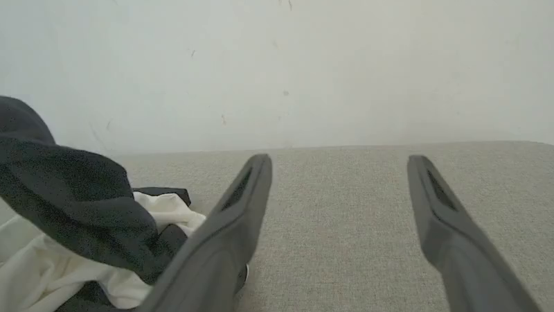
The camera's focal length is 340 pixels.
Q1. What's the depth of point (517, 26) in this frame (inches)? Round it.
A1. That's 18 in.

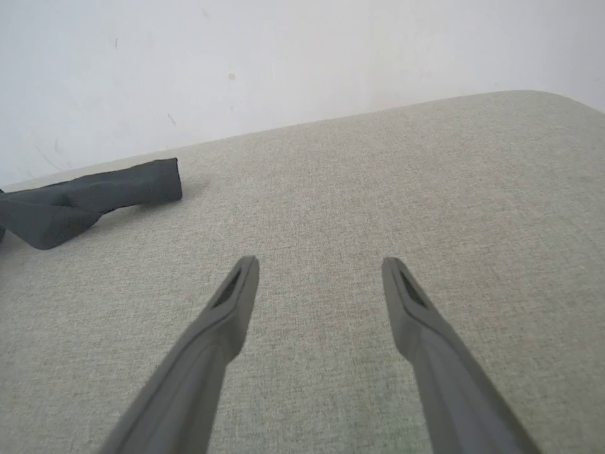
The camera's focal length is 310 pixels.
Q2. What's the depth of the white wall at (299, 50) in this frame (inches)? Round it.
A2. That's 18 in.

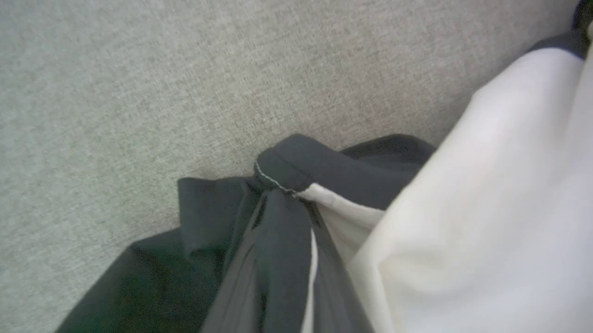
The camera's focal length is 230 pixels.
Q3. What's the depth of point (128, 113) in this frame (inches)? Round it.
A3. That's 4 in.

